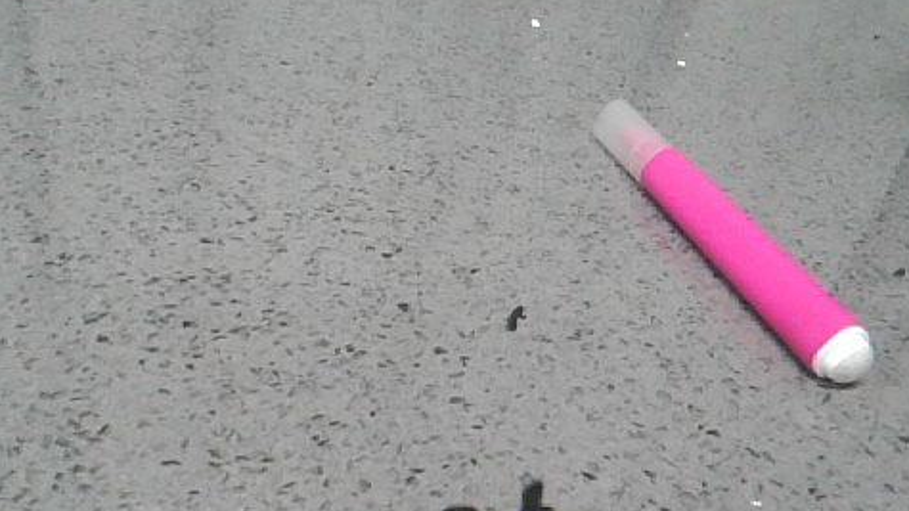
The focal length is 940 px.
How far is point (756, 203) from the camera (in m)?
0.30
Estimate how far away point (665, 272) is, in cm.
26.2
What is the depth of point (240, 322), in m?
0.21
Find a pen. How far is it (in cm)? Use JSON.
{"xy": [821, 333], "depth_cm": 22.6}
